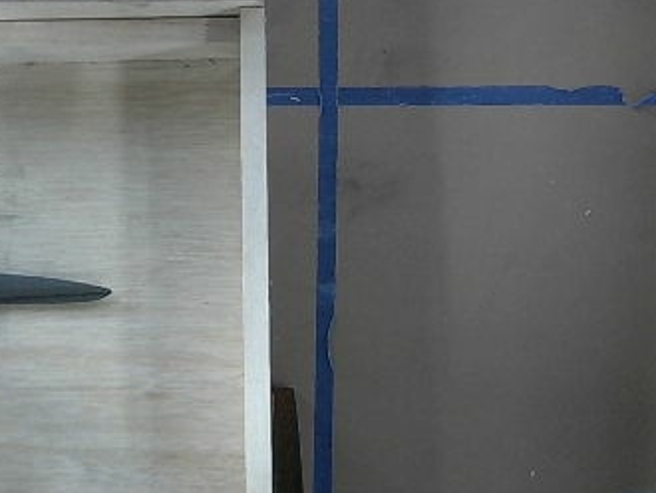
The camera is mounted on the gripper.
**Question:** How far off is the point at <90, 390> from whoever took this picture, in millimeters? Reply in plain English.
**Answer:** In camera coordinates, the point at <90, 390> has a depth of 380mm.

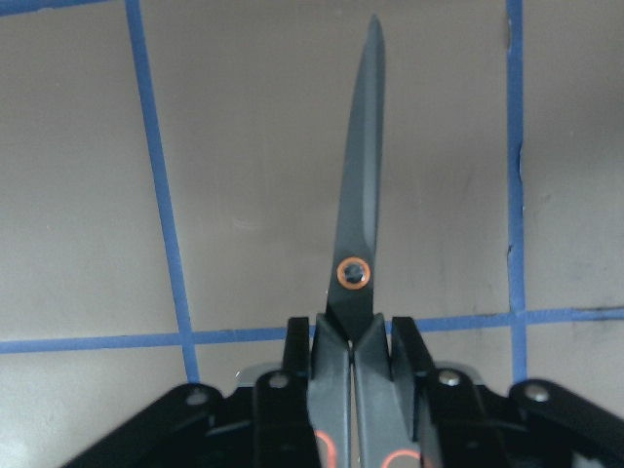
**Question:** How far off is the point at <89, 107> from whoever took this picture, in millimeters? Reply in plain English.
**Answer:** In camera coordinates, the point at <89, 107> has a depth of 313mm.

